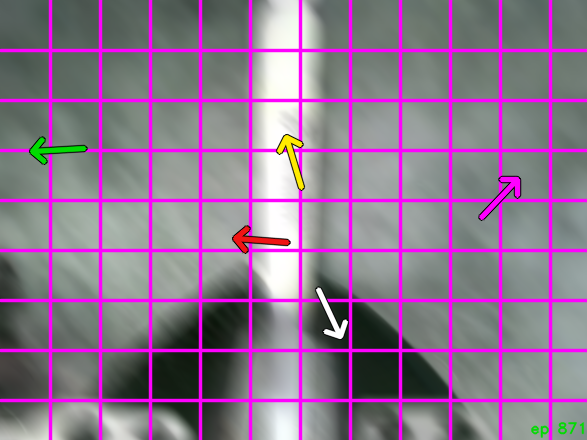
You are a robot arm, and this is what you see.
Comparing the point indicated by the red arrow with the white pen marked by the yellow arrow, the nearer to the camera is the white pen marked by the yellow arrow.
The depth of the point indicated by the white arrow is 10 cm.
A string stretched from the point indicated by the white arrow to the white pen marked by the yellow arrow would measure 5 cm.
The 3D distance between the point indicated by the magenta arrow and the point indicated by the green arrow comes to 11 cm.
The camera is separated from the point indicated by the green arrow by 10 cm.
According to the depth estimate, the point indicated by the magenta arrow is 9 cm from the camera.
